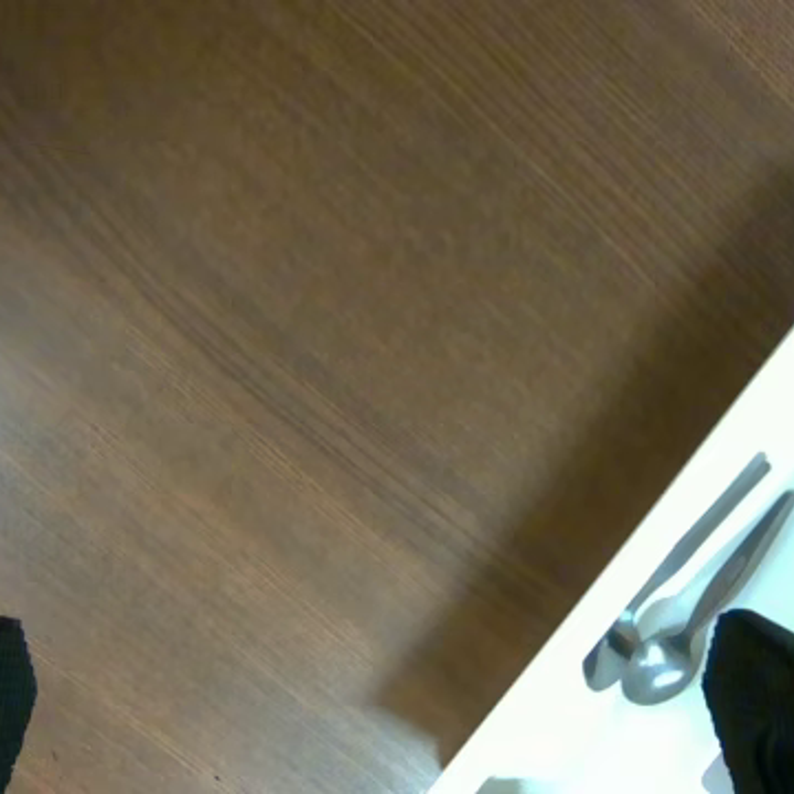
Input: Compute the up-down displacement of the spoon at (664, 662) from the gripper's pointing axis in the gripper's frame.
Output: 20.2 cm down.
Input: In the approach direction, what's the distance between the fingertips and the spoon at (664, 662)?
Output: Roughly 19.1 cm.
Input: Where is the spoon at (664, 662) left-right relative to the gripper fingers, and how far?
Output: 14.5 cm right.
